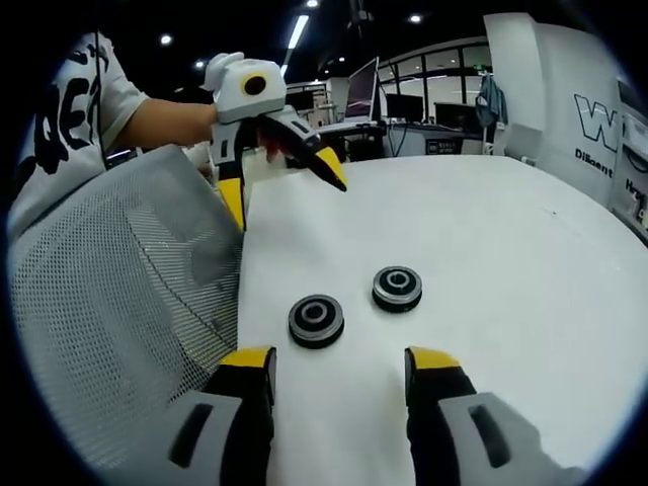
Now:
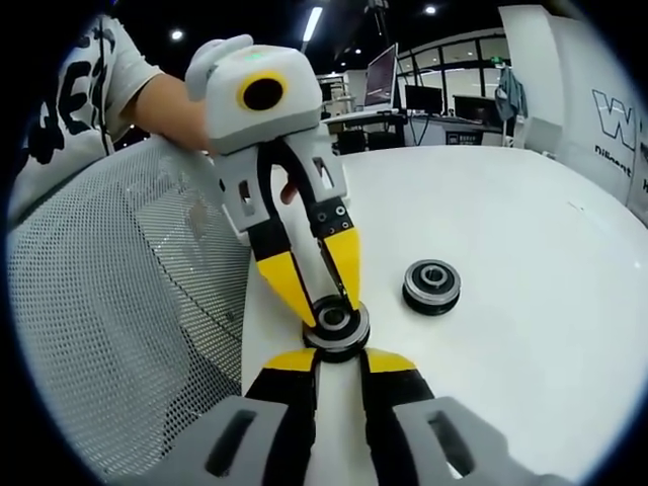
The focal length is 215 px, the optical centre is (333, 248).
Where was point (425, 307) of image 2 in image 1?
[391, 305]
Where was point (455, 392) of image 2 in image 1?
hidden
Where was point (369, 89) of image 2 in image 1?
[349, 101]
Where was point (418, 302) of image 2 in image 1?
[384, 301]
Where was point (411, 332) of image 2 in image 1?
[379, 327]
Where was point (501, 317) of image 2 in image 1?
[461, 313]
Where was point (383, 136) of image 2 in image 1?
[363, 143]
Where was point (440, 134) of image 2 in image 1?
[420, 142]
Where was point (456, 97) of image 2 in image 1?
[437, 105]
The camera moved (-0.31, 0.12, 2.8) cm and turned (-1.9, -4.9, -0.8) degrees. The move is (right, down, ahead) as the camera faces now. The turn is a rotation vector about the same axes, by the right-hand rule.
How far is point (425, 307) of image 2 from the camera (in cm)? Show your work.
Same point in image 1: (391, 305)
Lens distortion: too large to triangulate
Depth by eye: about 13.0 cm
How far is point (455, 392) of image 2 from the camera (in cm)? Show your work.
Same point in image 1: hidden, so can't triangulate
Depth by eye: about 8.7 cm
